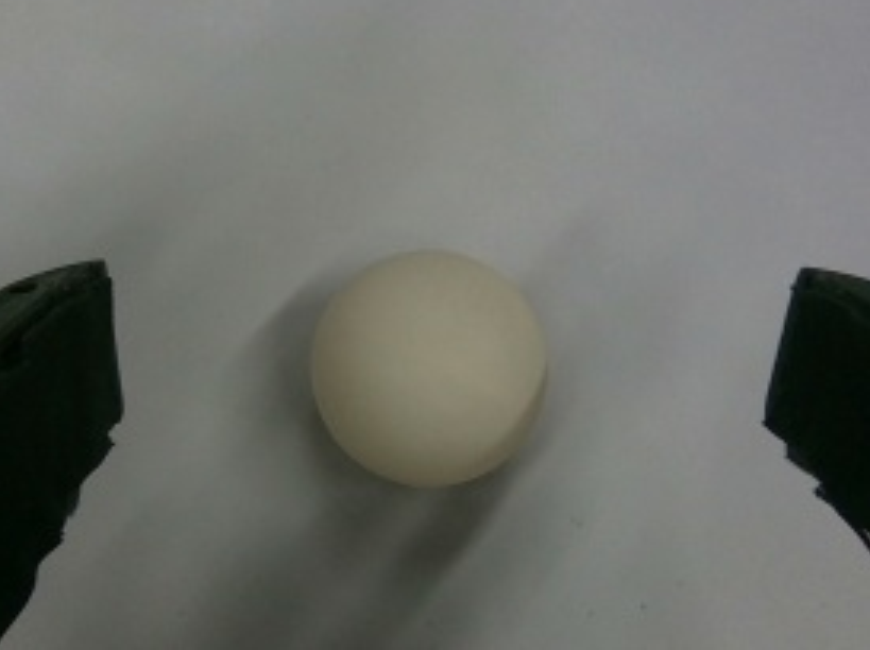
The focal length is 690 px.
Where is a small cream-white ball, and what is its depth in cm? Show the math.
Position in the image: (428, 368)
Edges: (310, 368), (546, 368)
Span in the image = 546 - 310 = 236 px
Actual span ≈ 3.8 cm
Distance = focal length × actual span / span in the image = 690 × 3.8 / 236 = 11.1 cm
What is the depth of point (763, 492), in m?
0.139
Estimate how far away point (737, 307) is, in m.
0.152
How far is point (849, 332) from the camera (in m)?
0.075
